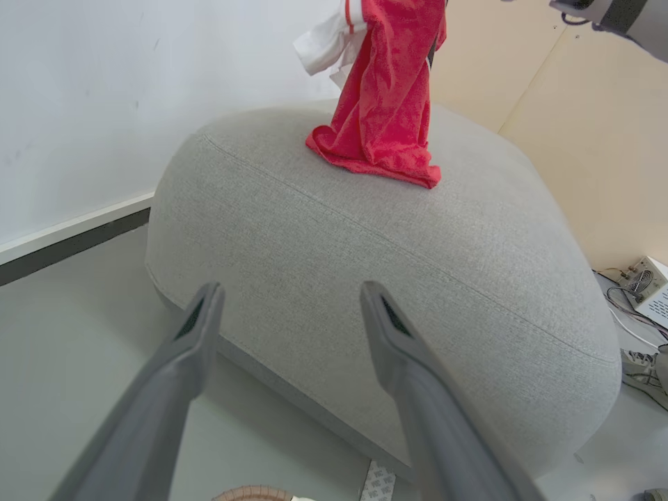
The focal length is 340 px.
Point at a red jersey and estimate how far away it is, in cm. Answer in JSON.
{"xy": [387, 91], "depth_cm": 32.9}
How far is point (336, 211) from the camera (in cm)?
34.4
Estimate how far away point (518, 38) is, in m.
1.134
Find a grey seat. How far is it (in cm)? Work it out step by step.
Position in the image: (394, 277)
Edges: (196, 131), (607, 416)
Size in the image = sqrt((607 - 196)^2 + (416 - 131)^2) = 500 px
Physical size: about 51.9 cm
Depth = focal length * physical size / size in the image = 340 * 51.9 / 500 = 35.3 cm
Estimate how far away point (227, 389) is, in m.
0.515
